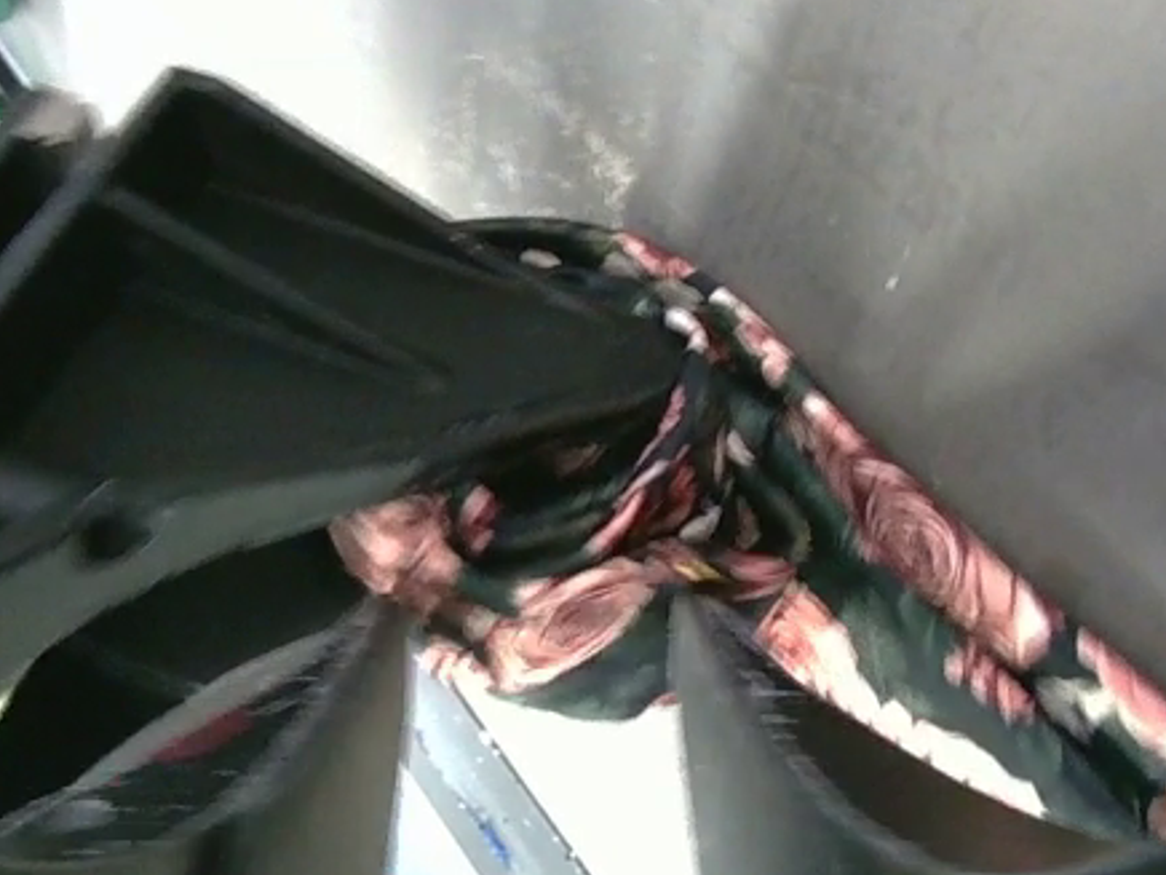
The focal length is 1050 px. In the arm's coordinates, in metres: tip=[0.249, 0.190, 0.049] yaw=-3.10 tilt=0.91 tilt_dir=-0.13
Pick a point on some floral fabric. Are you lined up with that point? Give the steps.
Floral fabric: pixel (750, 499)
Spot straight below the gripper: (543, 616)
Offset right in the image ≈ 0.011 m
Offset up in the image ≈ 0.016 m
Image right, in the arm's axes = (cos(yaw), sin(yaw)) = (cos(-3.10), sin(-3.10)) = (-0.999, -0.042)
Image up, in the arm's axes = (-sin(yaw), cos(yaw)) = (0.042, -0.999)
Move = offset right × image right + offset up × image up = 0.011 × (-0.999, -0.042) + 0.016 × (0.042, -0.999) = (-0.010, -0.016) m
New position = tip + move = (0.249, 0.190) + (-0.010, -0.016) = (0.239, 0.174) m
Length of the move = √((-0.010)² + (-0.016)²) = 0.019 m
Lined up (within 0.02 m)? 0.019 < 0.02, so yes
